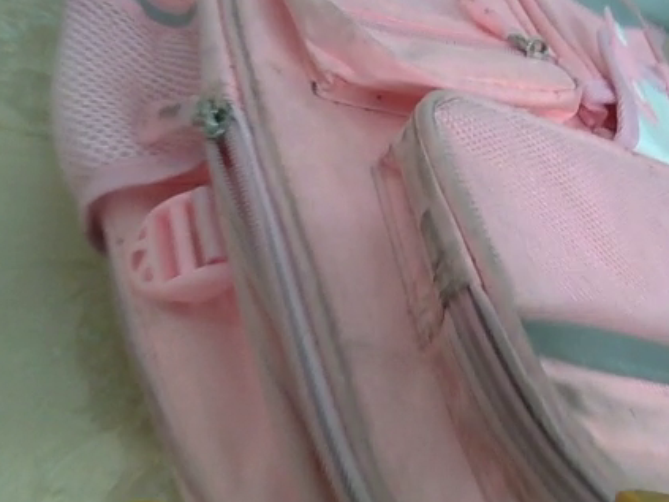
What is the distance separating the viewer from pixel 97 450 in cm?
20.5

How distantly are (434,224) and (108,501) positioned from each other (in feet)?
0.459

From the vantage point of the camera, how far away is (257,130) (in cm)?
16.7

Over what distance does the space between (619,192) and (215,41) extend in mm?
131

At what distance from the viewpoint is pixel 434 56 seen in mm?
195

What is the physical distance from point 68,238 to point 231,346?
96mm

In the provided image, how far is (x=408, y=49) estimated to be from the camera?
19.1 centimetres

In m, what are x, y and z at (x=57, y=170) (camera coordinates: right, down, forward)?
(-0.104, -0.030, 0.245)

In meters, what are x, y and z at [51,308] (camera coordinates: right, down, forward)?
(-0.097, 0.020, 0.220)

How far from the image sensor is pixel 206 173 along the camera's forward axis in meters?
0.184

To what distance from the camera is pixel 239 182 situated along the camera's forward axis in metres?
0.159

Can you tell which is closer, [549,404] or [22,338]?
[549,404]

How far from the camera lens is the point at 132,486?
204mm

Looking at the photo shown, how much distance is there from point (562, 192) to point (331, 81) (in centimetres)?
7.4

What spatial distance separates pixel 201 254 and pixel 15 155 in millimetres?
115

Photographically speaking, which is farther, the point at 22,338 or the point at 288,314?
the point at 22,338

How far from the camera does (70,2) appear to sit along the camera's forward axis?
0.213 metres

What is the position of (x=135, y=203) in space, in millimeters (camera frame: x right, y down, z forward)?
(-58, -13, 187)

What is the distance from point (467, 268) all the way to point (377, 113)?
0.074 meters

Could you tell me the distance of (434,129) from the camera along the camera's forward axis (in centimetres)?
16.1

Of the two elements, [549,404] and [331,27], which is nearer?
[549,404]
